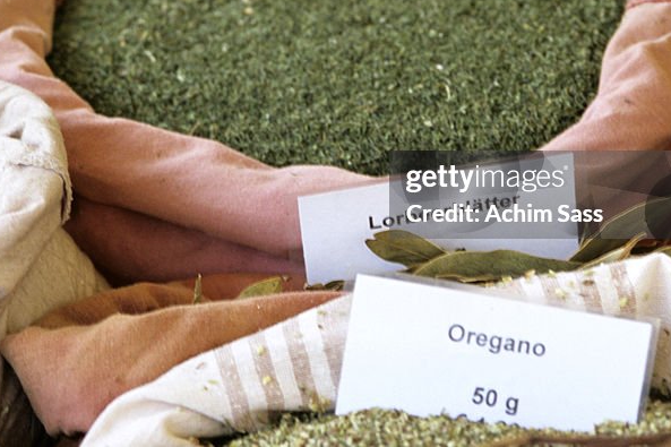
What's your best estimate of how long the white paper label at (489, 357) is?
A. 5.5cm B. 9.8cm
B
distance camera the white paper label at (489, 357)
A. 54.8cm B. 80.2cm
A
